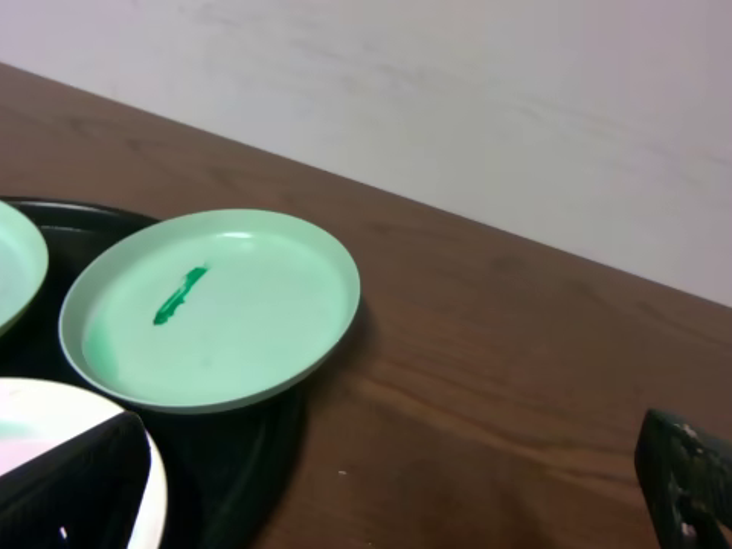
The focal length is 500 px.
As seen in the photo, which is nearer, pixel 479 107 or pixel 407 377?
pixel 407 377

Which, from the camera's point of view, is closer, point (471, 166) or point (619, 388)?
point (619, 388)

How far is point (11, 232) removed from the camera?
35.4 cm

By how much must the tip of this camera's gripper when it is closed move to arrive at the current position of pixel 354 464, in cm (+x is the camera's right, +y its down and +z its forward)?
(-0.9, 7.3, 18.7)

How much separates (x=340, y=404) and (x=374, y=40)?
1.332ft

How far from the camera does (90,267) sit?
13.06 inches

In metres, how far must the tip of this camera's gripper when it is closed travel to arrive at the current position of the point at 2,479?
0.06

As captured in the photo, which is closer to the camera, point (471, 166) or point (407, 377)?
point (407, 377)

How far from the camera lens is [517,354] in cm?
39.6

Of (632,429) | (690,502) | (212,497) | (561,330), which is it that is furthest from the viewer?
(561,330)

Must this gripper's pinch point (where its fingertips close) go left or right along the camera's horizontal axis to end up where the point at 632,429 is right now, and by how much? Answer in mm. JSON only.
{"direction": "right", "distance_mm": 189}

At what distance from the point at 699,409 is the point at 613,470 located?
0.413 ft

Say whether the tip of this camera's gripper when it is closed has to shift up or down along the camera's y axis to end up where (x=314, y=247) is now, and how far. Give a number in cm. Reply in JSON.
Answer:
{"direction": "up", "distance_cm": 5.5}

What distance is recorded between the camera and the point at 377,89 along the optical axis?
1.844ft

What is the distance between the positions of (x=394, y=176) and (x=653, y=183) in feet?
0.94

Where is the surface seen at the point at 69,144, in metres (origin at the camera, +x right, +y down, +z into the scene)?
(-0.322, -0.142, 0.546)

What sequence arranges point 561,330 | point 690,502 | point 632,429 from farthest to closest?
point 561,330, point 632,429, point 690,502

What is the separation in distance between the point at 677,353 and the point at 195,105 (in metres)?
0.62

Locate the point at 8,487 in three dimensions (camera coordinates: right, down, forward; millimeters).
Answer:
(-48, 29, 68)

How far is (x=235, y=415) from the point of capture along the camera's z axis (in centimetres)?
28.7

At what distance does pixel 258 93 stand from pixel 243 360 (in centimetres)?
41.5

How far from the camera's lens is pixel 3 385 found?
9.91 inches

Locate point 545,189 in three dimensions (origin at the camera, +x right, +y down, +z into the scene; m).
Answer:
(0.205, -0.096, 0.555)

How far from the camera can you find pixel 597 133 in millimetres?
512

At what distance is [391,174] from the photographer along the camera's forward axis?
23.77 inches

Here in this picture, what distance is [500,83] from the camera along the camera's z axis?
519 mm

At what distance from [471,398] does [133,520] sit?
28.0 cm
